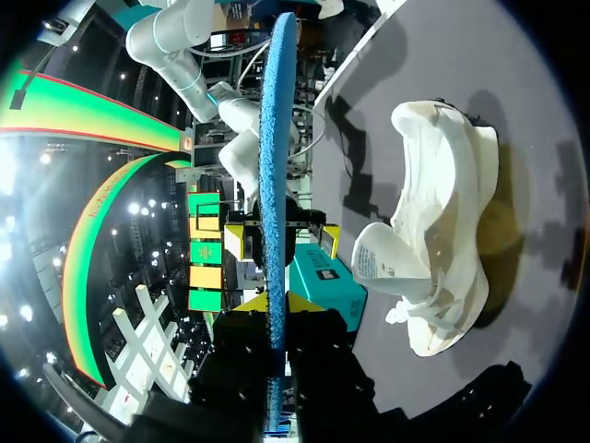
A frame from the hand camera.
the depth at the spot at column 149, row 208?
1: 2.8 m
2: 1.6 m
3: 8.9 m
4: 5.0 m
Answer:
4
the depth at the spot at column 128, row 257?
1: 2.4 m
2: 1.4 m
3: 0.8 m
4: 4.1 m
Answer:
4
the depth at the spot at column 124, row 214?
1: 3.9 m
2: 1.0 m
3: 2.0 m
4: 7.7 m
Answer:
1
the depth at the spot at column 151, row 318?
1: 7.5 m
2: 2.4 m
3: 1.3 m
4: 4.2 m
Answer:
4
Is the spot at column 412, row 246 nearer to the camera than the insole at column 277, row 167, or the other way round?
1: the insole at column 277, row 167
2: the spot at column 412, row 246
Answer:
1
How far are the spot at column 149, row 208 and the insole at column 277, row 167 from each other?
1: 14.4 m
2: 6.6 m
3: 68.9 m
4: 31.5 m
Answer:
2
